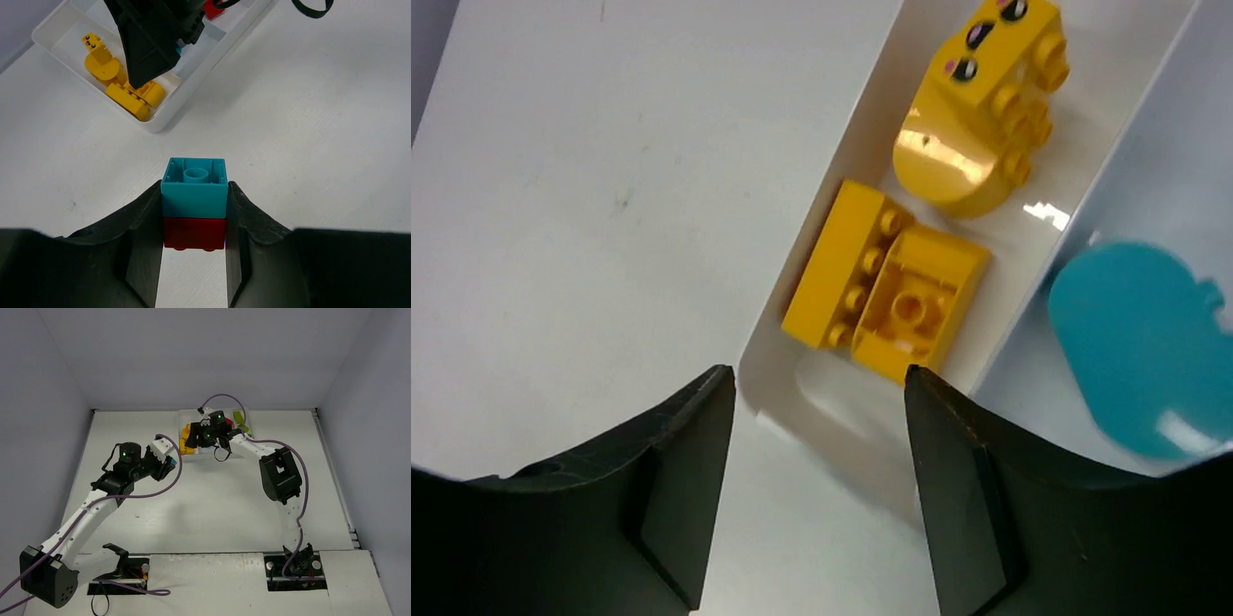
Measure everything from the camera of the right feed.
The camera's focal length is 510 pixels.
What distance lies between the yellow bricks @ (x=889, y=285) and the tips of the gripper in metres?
Estimated at 0.057 meters.
